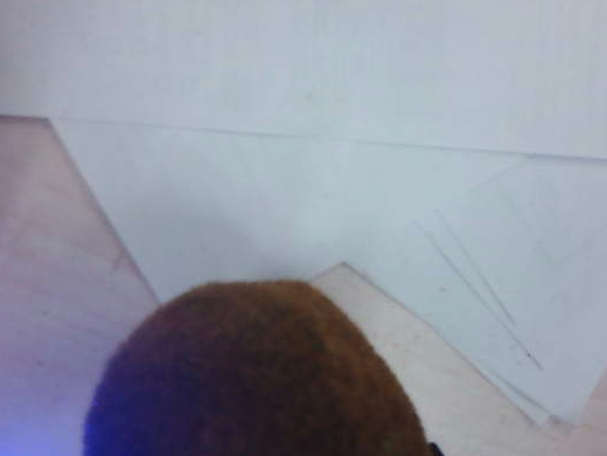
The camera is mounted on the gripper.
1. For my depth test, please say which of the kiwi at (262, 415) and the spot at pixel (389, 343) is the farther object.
The spot at pixel (389, 343).
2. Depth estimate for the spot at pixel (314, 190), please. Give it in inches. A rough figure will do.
5 in.
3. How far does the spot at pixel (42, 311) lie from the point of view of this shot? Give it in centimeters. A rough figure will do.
13 cm.
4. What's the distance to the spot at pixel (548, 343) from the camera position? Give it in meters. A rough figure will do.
0.15 m.
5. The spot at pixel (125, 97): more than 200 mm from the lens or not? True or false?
False.
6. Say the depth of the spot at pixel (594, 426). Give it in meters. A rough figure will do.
0.15 m.
